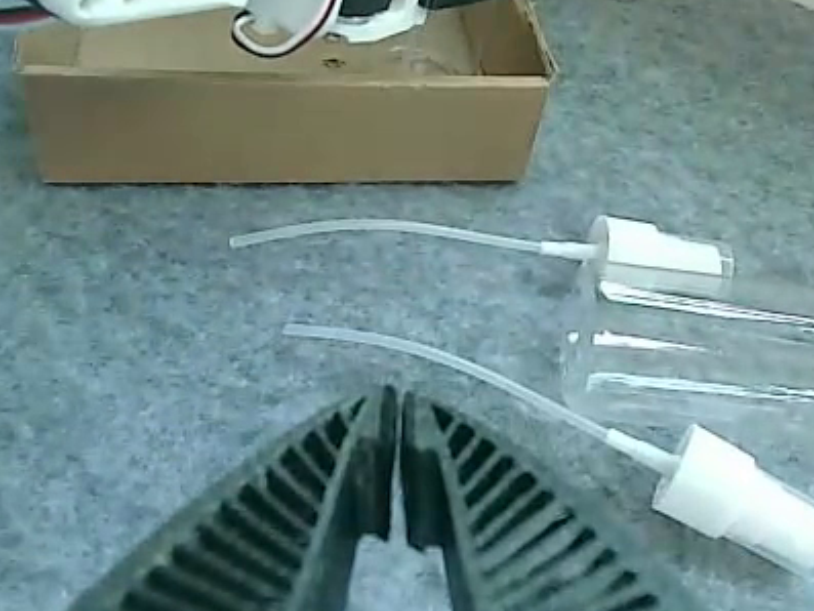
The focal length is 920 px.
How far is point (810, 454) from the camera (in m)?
0.249
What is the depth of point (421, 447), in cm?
11.4
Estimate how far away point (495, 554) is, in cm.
9.5
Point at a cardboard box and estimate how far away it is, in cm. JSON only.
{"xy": [158, 99], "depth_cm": 25.8}
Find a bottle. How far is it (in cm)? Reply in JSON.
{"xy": [751, 359], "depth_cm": 27.0}
